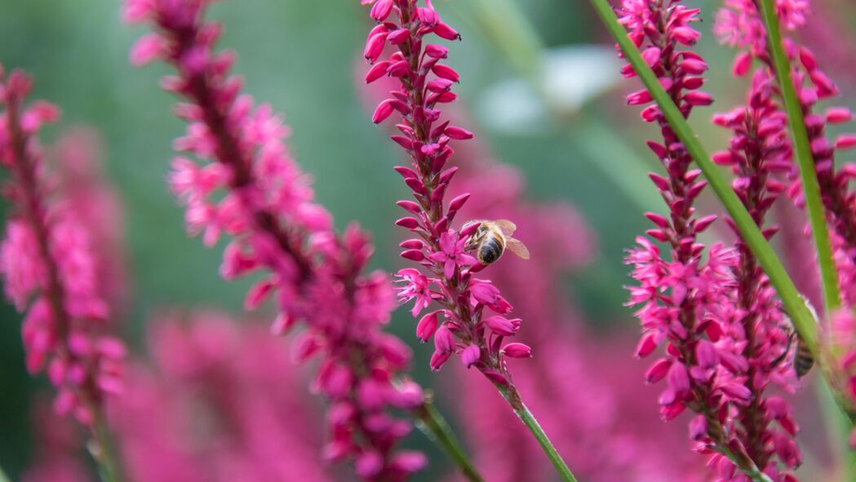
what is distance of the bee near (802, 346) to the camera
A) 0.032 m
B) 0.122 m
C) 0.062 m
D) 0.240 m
D
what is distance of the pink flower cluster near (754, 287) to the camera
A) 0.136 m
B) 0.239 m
B
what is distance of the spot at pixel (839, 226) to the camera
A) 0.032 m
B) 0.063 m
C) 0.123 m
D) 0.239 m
D
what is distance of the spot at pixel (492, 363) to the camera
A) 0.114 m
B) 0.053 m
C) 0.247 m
C
